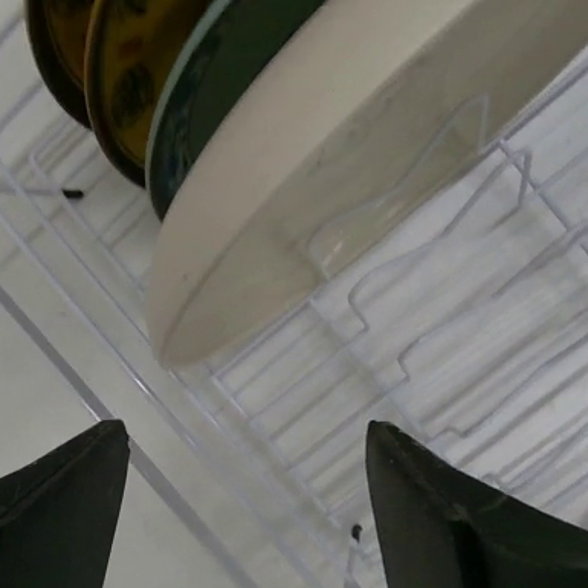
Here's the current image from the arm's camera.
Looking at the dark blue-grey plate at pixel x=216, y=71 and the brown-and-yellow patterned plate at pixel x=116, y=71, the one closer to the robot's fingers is the dark blue-grey plate.
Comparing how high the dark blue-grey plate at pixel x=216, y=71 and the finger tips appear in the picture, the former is higher.
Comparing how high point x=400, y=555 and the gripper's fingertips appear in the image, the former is lower.
